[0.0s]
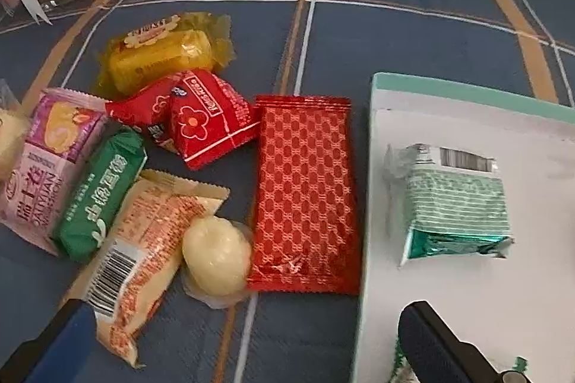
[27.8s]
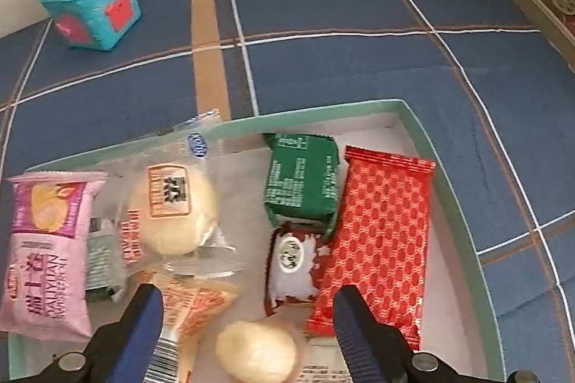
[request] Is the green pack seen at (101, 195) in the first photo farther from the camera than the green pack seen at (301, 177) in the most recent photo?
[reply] no
